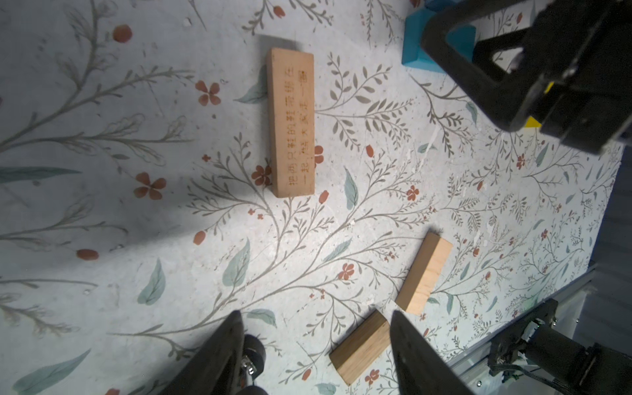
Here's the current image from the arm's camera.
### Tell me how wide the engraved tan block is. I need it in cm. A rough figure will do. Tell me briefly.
The breadth of the engraved tan block is about 3 centimetres.

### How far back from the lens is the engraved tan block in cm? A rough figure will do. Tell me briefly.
Relative to the camera, the engraved tan block sits at a depth of 12 centimetres.

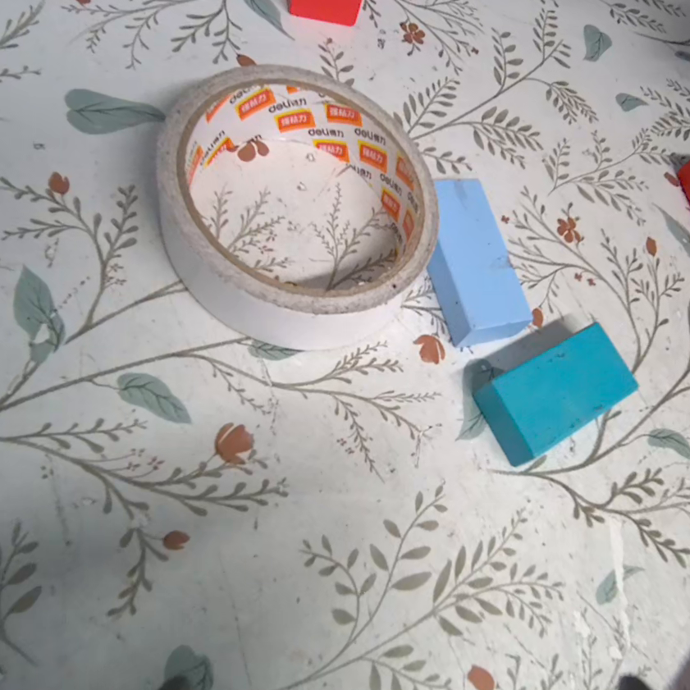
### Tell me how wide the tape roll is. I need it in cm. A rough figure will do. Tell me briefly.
The breadth of the tape roll is about 9 centimetres.

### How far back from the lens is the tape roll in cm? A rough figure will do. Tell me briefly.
Relative to the camera, the tape roll sits at a depth of 21 centimetres.

